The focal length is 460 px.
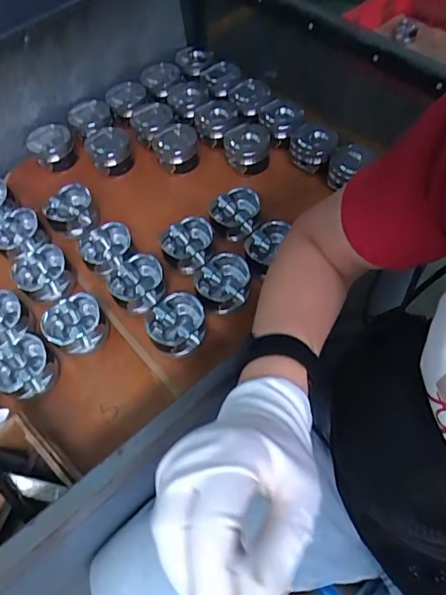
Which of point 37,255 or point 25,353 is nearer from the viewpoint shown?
point 25,353

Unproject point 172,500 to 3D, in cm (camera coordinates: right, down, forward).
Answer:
(-2.6, 10.4, 23.6)

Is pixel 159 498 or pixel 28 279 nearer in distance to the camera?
pixel 159 498

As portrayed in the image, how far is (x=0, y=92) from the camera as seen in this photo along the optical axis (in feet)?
2.681

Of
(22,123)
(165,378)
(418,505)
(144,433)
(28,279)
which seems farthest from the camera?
(22,123)

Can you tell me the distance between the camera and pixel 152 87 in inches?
37.05

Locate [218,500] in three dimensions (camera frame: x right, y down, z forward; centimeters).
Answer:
(-0.2, 9.8, 22.4)

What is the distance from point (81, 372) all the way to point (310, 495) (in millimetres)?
510

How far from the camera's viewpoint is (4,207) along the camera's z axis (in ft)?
2.629

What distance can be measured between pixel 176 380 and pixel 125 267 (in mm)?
189

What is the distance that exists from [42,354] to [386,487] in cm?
53.5

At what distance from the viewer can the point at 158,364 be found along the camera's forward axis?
26.02 inches

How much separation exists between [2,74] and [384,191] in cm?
77.4

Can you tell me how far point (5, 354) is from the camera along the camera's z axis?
25.65 inches

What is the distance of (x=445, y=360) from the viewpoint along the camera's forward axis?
28.8 centimetres

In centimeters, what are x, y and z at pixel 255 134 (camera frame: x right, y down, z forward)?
(6.0, -29.7, 84.0)

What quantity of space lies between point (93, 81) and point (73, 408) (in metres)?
0.626

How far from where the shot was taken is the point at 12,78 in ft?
2.714

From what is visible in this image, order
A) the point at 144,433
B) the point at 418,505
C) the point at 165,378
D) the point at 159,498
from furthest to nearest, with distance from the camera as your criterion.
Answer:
the point at 165,378 → the point at 144,433 → the point at 418,505 → the point at 159,498

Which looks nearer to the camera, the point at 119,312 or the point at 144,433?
the point at 144,433

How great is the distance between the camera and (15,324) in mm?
681

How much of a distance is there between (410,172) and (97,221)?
61.9 centimetres

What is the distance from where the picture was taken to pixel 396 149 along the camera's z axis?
30.9 cm
